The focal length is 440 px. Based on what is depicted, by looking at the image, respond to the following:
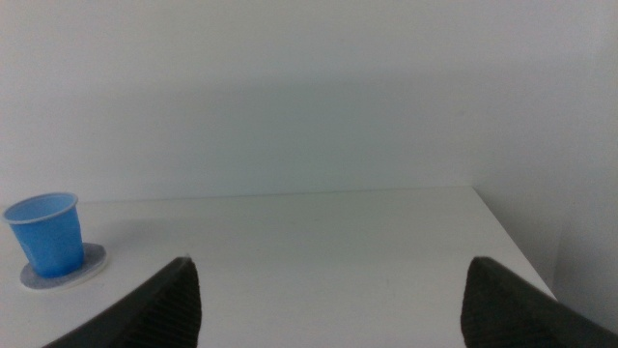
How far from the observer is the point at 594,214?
59.3 cm

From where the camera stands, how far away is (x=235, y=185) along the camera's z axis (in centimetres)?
66.8

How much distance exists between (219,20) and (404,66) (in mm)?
252

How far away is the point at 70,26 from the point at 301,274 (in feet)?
1.459

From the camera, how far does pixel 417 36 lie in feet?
1.886

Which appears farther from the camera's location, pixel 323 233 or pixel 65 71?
pixel 65 71

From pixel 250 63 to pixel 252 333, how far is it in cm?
35.9

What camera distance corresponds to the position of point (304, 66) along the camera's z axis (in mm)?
594

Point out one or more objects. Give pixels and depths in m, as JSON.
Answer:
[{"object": "cup", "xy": [45, 233], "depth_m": 0.460}]

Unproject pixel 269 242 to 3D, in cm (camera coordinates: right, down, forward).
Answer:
(-4.0, 8.2, 54.0)

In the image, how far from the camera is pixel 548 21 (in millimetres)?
564

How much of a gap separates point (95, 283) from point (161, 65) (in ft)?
0.972

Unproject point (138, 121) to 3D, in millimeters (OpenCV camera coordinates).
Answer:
(-236, -79, 631)

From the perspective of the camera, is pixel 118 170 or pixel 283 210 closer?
pixel 283 210

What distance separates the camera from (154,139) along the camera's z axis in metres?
0.642

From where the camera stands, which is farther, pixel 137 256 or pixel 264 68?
pixel 264 68

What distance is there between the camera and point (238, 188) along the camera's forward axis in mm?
671

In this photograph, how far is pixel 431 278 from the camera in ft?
1.462
